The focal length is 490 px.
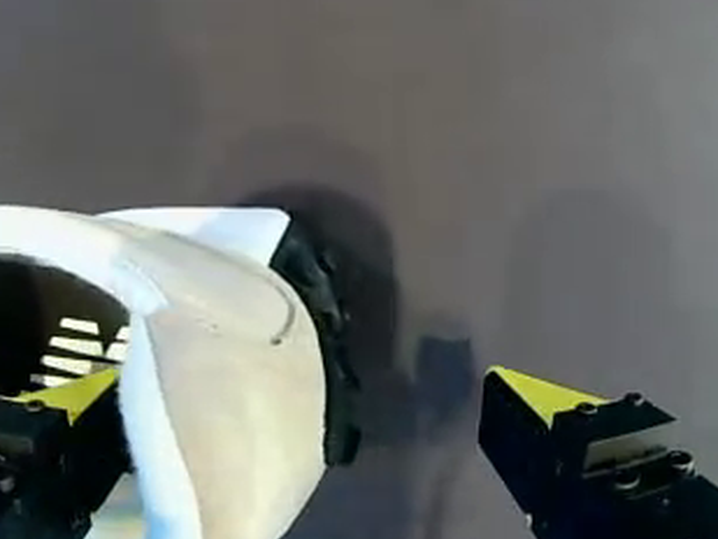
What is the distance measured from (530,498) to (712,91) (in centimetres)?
22.2

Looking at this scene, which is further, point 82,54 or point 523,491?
point 82,54

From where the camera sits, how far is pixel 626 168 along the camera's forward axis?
0.609ft

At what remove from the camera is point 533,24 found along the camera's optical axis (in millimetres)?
176

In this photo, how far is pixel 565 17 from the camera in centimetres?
17.7

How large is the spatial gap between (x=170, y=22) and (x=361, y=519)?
212mm

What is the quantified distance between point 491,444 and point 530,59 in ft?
0.48

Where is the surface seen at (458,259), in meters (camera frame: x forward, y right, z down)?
(0.179, 0.037, -0.003)

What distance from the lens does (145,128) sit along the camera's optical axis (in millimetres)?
161

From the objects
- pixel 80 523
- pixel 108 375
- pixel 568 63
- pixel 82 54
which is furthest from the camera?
pixel 568 63

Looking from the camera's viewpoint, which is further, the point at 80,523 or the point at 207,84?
the point at 207,84

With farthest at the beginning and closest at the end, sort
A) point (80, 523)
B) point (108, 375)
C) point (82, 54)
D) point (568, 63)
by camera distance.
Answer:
point (568, 63) > point (82, 54) > point (108, 375) > point (80, 523)

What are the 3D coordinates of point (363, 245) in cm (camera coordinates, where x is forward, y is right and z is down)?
(17.4, 0.2, -0.9)

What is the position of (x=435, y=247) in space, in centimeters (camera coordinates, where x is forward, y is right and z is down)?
(17.8, 2.8, -0.8)

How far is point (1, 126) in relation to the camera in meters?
0.15

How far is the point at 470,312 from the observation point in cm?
18.1

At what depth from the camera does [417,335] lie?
18.0cm

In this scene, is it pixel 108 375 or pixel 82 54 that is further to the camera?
pixel 82 54

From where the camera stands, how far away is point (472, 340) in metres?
0.18

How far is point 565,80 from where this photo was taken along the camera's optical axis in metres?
0.18

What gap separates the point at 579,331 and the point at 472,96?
4.11 inches

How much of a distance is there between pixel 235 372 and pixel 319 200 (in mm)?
105

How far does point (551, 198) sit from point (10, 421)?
186 mm
